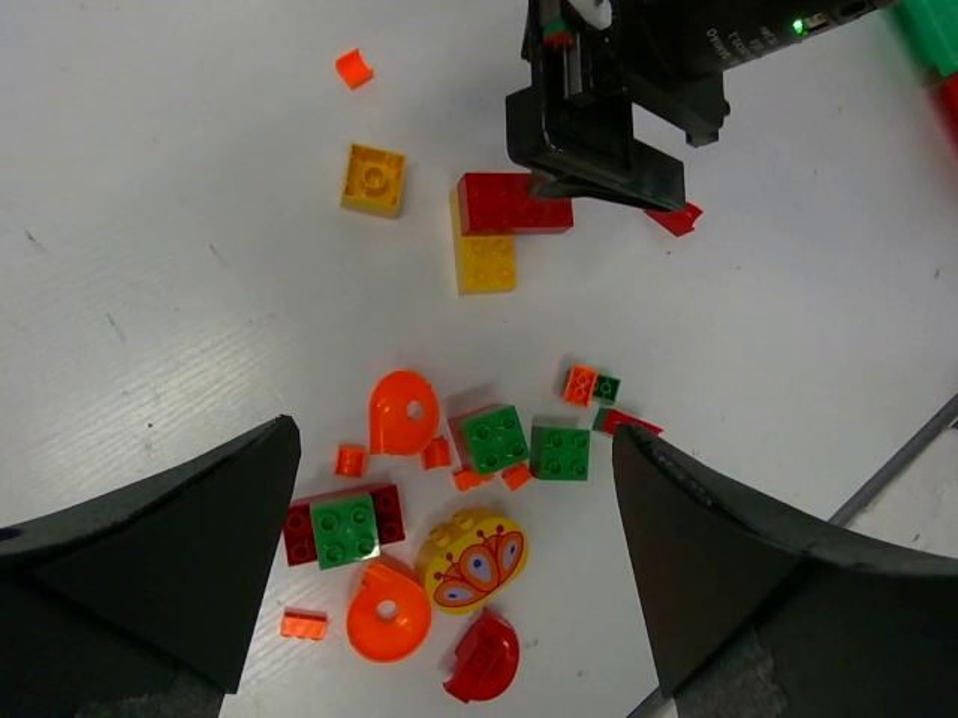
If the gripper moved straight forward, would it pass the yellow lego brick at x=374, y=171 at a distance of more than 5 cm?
yes

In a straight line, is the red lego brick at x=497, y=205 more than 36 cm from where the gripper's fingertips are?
no

